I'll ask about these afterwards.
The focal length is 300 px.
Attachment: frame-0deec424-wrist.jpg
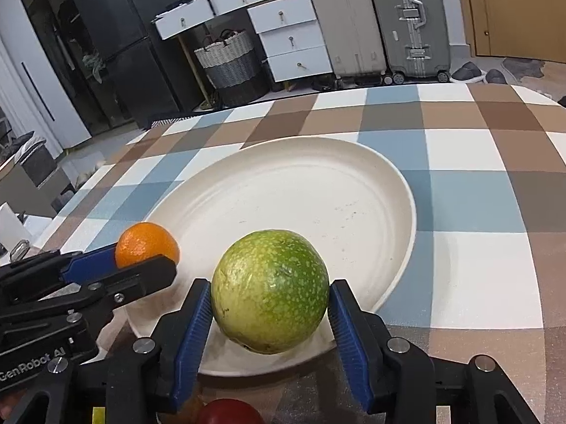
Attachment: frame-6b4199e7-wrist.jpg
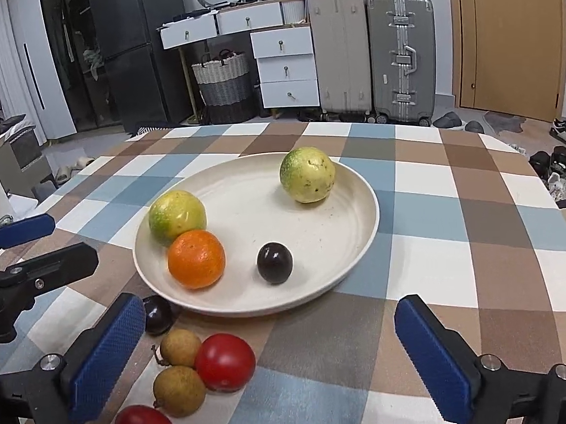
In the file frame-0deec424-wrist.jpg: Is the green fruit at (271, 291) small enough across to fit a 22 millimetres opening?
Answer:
No.
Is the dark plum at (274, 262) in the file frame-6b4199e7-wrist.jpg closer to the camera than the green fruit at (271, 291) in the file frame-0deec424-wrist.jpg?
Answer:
No.
